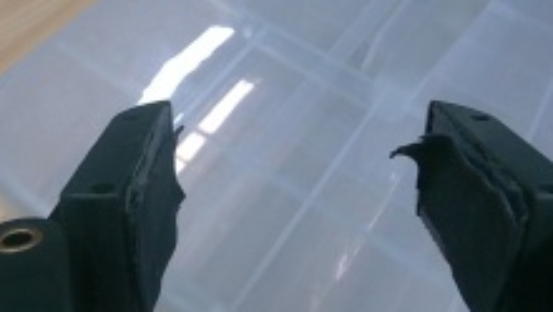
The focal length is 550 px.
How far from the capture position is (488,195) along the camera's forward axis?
88mm

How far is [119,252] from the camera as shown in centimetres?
7.8

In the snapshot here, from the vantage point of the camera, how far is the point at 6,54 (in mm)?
386

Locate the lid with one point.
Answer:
(355, 41)

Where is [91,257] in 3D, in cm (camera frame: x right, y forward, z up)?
(-2.7, 7.9, -1.5)

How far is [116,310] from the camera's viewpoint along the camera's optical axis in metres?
0.081

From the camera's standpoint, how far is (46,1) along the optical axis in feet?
1.374

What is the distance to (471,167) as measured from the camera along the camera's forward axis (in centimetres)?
9.3

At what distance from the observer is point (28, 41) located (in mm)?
394

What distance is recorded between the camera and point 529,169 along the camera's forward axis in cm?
8.6

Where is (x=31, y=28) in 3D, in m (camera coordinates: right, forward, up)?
(-0.184, 0.402, 0.095)
